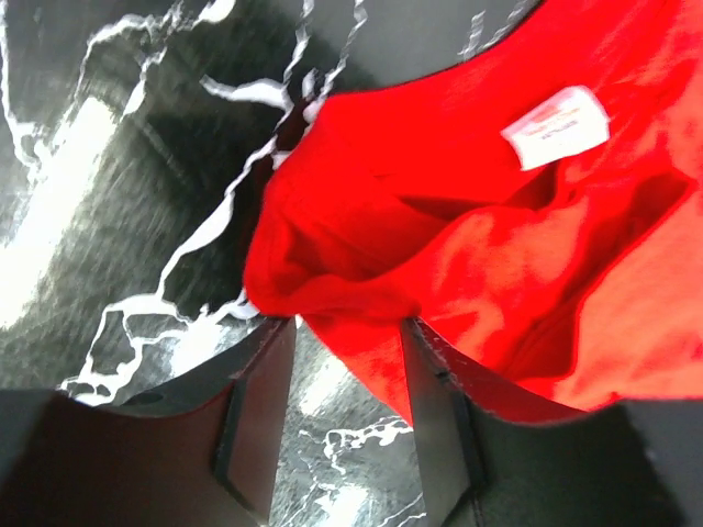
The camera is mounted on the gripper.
**Side offset from my fingertips to the white neck label at (567, 125) (cm)? Just the number. Positive means right.**
6.9

**What's the spacing between the jaw tips and the red cloth at (557, 271) (cm)? Just the number.**
8.0

